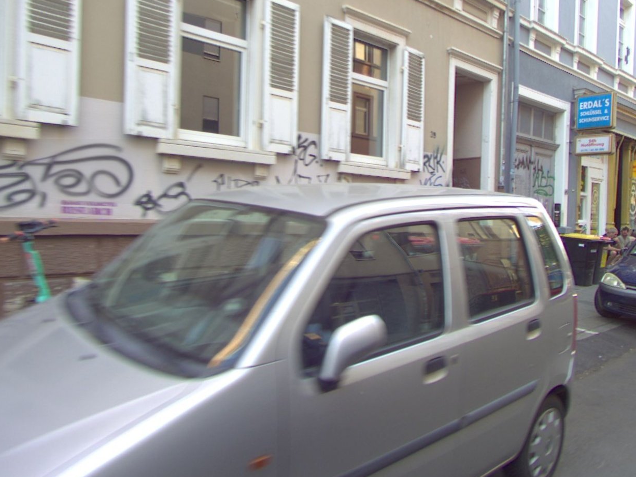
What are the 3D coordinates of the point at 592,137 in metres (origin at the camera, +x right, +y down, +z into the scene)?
(6.06, -2.16, 11.72)

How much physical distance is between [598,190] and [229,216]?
560 inches

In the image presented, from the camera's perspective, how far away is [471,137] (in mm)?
10062

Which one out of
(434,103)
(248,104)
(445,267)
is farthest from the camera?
(434,103)

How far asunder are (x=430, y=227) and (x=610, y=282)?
655 centimetres

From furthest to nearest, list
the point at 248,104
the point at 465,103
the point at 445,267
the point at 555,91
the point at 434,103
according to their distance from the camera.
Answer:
the point at 555,91, the point at 465,103, the point at 434,103, the point at 248,104, the point at 445,267

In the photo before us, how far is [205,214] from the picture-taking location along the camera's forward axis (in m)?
2.42

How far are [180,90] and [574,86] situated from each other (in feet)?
32.5

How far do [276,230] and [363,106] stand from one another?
8.41 meters

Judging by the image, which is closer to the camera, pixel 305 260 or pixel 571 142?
pixel 305 260

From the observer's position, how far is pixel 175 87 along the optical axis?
5.31m

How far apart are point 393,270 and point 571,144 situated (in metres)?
9.62

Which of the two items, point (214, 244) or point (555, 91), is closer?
point (214, 244)

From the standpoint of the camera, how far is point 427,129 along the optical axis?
8.41 metres

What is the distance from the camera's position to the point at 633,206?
1479cm

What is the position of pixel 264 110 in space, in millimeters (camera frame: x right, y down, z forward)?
(-658, -1486, 6145)

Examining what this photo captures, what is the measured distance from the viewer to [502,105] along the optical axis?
9908 millimetres

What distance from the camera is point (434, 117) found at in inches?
333

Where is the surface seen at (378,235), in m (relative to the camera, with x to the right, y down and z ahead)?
(0.28, -0.02, 2.48)

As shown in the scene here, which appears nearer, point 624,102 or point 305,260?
point 305,260

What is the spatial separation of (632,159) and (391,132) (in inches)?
400

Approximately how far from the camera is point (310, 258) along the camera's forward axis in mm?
3231

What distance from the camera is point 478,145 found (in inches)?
393
